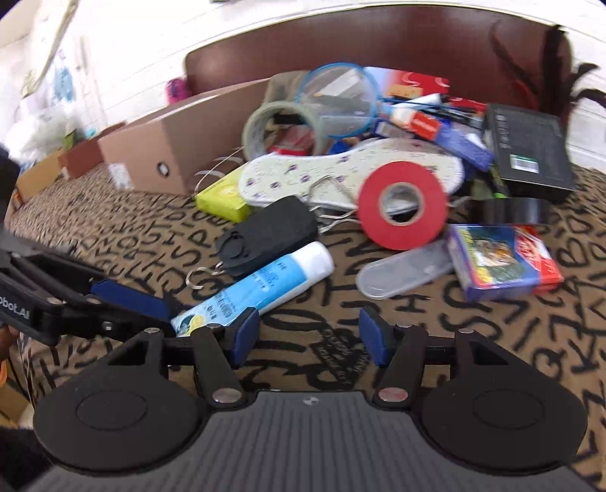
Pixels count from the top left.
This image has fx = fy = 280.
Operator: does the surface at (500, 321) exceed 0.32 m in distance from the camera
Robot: No
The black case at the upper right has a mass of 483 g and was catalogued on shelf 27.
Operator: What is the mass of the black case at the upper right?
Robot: The mass of the black case is 483 g.
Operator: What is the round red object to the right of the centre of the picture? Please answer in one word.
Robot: Tape
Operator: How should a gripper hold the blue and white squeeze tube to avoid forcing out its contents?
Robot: Gently, with light pressure
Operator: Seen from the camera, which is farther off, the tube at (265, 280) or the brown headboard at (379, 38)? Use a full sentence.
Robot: In terms of distance to the camera, between the tube at (265, 280) and the brown headboard at (379, 38) the larger belongs to the brown headboard.
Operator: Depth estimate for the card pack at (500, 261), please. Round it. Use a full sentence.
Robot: From the lens, the card pack at (500, 261) is about 0.17 m away.
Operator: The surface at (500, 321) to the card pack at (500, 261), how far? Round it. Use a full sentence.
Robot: Measured in 3D, the distance from the surface at (500, 321) to the card pack at (500, 261) is 0.04 m.
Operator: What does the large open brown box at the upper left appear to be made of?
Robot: Cardboard
